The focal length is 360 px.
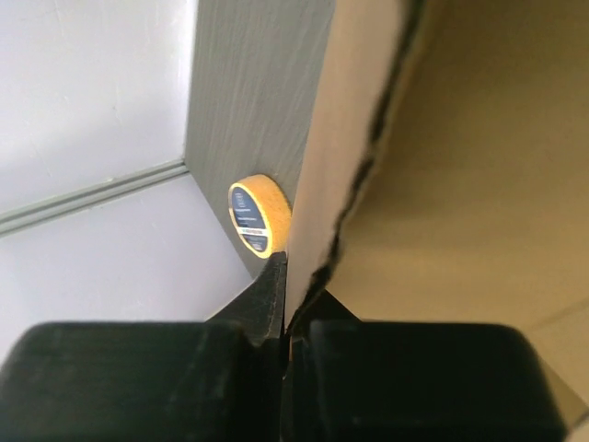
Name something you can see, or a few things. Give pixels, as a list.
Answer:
- upright cardboard wall (340, 166)

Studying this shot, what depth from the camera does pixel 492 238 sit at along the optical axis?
22.4cm

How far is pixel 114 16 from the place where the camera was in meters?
0.447

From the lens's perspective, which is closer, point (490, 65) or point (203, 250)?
point (490, 65)

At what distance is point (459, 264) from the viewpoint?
0.769 feet

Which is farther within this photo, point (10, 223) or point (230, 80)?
point (10, 223)

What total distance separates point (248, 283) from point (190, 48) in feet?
1.423

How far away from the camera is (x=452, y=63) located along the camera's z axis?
0.194m

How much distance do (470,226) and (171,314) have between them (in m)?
0.589

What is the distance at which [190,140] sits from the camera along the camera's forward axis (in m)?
0.661

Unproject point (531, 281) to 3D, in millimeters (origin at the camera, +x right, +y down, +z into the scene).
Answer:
(150, 39, 227)

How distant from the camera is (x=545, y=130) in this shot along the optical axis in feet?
0.627

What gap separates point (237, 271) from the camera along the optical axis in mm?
747

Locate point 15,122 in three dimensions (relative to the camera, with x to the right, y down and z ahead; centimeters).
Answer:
(-39.1, -13.7, 49.6)

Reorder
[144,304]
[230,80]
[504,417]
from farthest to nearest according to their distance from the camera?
[144,304] → [230,80] → [504,417]

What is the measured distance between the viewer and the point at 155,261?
70.3 centimetres

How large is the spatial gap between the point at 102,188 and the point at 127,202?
0.053 meters

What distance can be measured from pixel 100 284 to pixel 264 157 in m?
0.421
